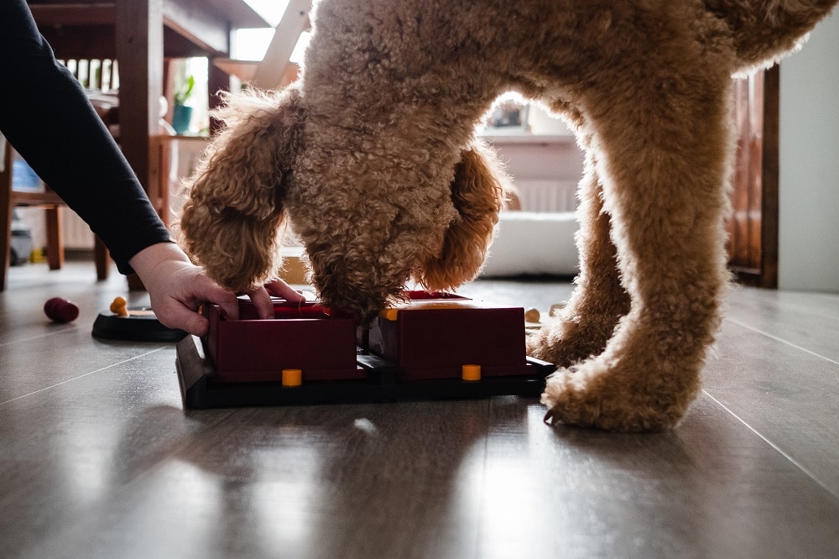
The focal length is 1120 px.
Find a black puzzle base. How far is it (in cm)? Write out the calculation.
Position in the image: (336, 389)
Opposite edges: (179, 379), (541, 386)
Size in the image = sqrt((541 - 179)^2 + (386 - 379)^2) = 362 px
Actual size ≈ 30.9 cm
Depth = focal length * actual size / size in the image = 1120 * 30.9 / 362 = 95.6 cm
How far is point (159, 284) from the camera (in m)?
1.00
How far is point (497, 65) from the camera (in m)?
0.93
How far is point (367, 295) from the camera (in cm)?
95.4
